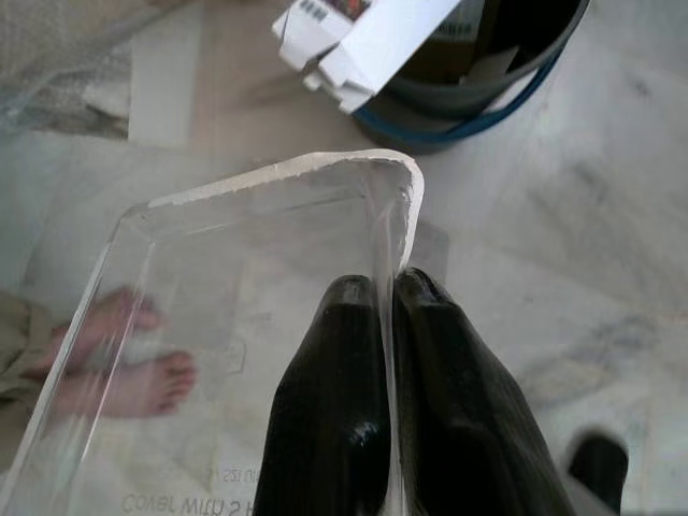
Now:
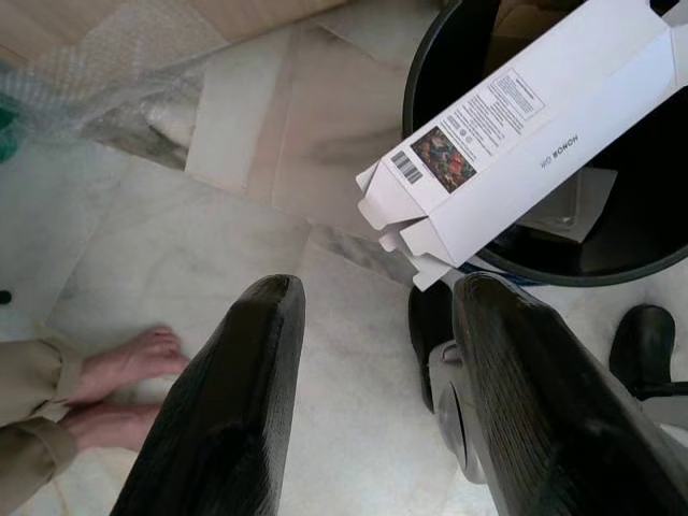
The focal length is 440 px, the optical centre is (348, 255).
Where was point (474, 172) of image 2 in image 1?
[370, 3]
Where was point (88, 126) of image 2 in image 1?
[25, 110]
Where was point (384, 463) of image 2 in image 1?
hidden
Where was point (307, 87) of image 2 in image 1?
[230, 44]
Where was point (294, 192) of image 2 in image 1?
[234, 136]
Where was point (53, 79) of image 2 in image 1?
out of view
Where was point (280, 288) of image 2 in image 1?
on the gripper
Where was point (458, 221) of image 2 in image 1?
[365, 45]
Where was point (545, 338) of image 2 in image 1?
on the gripper
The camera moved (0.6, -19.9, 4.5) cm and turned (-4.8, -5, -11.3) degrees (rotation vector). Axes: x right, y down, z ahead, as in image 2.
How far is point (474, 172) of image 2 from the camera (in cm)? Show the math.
In image 1: (370, 3)
Lens distortion: small
Without the rotation = (370, 3) rotated by (4.8, 5, 11.3) degrees = (467, -38)
Parallax in y = -38 − 172 = -210 px
Pixels from centre = -38 − 255 = -293 px
Depth = (focal length × move down − pixels from centre × move ahead) ÷ parallax = (440 × (-19.9) − (-293) × 4.5) ÷ (-210) = (-8756 − (-1318.5)) ÷ (-210) = -7437.5 ÷ (-210) = 35.4 cm
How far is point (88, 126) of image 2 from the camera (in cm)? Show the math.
In image 1: (25, 110)
Lens distortion: small
Without the rotation = (25, 110) rotated by (4.8, 5, 11.3) degrees = (107, 21)
Parallax in y = 21 − 126 = -105 px
Pixels from centre = 21 − 255 = -234 px
Depth = (focal length × move down − pixels from centre × move ahead) ÷ parallax = (440 × (-19.9) − (-234) × 4.5) ÷ (-105) = (-8756 − (-1053)) ÷ (-105) = -7703 ÷ (-105) = 73.4 cm
